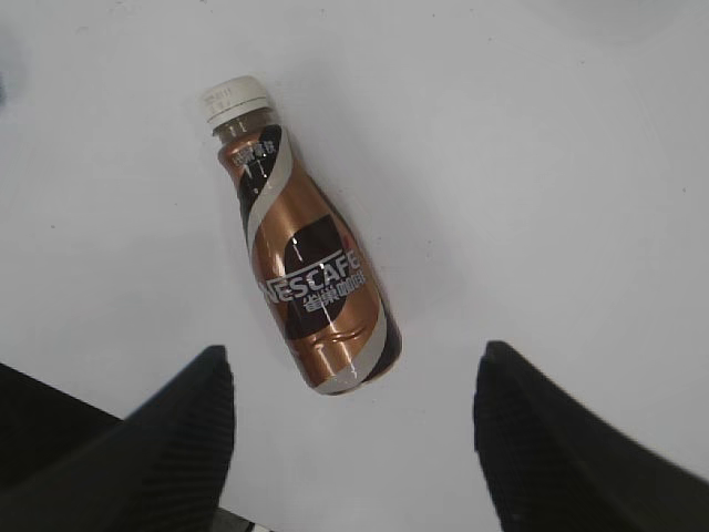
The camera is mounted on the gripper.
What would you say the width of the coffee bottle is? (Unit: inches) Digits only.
1.9
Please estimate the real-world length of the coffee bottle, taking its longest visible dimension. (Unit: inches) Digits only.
6.4
